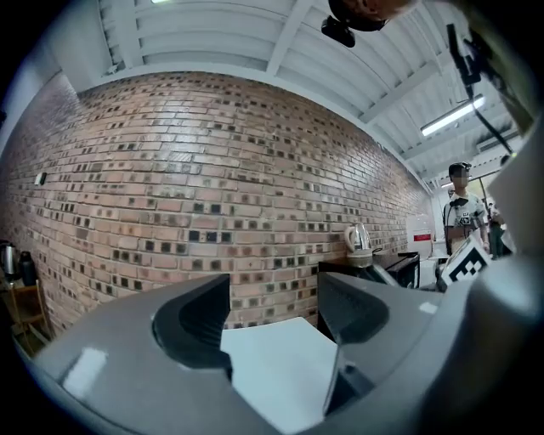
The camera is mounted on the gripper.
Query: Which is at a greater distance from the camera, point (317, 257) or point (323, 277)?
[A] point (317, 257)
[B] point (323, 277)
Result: A
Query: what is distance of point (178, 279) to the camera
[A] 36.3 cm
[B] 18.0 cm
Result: A
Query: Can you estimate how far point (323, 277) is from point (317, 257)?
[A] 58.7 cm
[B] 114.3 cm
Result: A
